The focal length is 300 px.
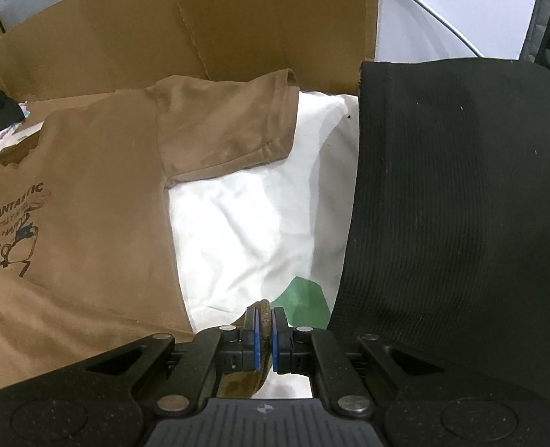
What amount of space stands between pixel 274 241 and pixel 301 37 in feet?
0.84

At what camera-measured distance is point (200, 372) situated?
2.52 inches

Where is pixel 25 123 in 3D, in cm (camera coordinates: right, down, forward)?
(-56.4, -24.0, 49.3)

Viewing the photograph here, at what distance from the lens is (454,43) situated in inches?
10.77

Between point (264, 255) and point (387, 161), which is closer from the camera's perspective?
point (387, 161)

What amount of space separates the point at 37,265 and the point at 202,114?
253mm

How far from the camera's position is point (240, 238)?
0.849ft

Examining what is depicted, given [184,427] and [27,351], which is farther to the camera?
[27,351]

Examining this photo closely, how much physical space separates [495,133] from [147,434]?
0.23 m

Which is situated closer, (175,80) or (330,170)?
(330,170)

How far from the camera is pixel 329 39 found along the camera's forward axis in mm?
313

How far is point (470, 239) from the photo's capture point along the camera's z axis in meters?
0.15

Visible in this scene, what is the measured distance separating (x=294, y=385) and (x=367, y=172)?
0.484 ft

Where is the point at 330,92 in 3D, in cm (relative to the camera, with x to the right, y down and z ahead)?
(7.3, -17.2, 37.2)

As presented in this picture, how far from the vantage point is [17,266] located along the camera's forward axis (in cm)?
24.3

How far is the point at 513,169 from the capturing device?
0.15 metres

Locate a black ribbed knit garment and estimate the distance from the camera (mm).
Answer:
[468, 218], 149 mm

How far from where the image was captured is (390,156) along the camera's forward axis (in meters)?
0.17

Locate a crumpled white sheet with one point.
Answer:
(245, 226)
